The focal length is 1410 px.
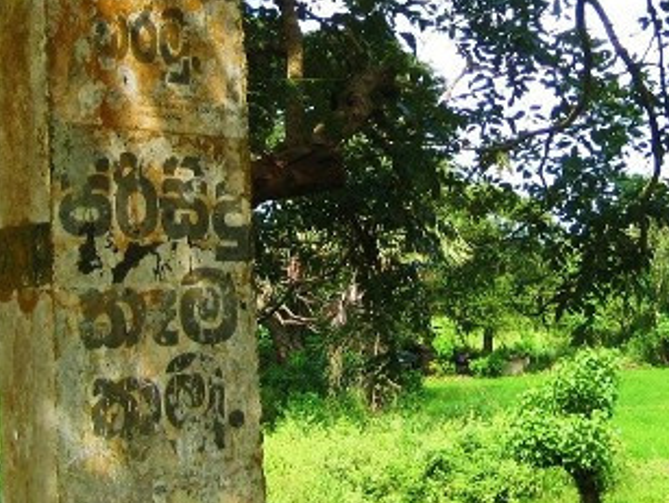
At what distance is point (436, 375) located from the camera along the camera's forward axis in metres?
37.5

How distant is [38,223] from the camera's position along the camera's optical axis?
2.61 metres

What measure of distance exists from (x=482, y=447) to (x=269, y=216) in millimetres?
12595

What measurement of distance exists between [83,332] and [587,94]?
17.2 ft

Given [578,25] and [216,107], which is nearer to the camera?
[216,107]

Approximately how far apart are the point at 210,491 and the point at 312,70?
14.7ft

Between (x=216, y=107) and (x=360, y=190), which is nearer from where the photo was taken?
(x=216, y=107)

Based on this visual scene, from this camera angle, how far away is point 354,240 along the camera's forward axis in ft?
24.0

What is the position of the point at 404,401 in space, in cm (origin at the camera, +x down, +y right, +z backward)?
(269, 125, -2551)

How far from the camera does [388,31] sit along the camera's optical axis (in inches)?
282

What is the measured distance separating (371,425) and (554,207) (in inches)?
591

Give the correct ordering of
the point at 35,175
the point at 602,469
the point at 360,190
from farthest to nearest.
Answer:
the point at 602,469, the point at 360,190, the point at 35,175

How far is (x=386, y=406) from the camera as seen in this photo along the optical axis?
24069mm

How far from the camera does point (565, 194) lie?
732 centimetres

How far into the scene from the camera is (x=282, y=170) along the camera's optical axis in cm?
504

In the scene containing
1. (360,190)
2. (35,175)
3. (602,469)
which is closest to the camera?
(35,175)

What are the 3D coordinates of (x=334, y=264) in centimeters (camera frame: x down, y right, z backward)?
(7, 0, -789)

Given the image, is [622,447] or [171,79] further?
[622,447]

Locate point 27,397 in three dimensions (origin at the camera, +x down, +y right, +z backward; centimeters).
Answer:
(27, -56, -262)

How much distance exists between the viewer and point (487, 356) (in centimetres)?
3794

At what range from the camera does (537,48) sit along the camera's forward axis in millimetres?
7844

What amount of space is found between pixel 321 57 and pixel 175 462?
454 centimetres

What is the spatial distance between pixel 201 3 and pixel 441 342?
1385 inches
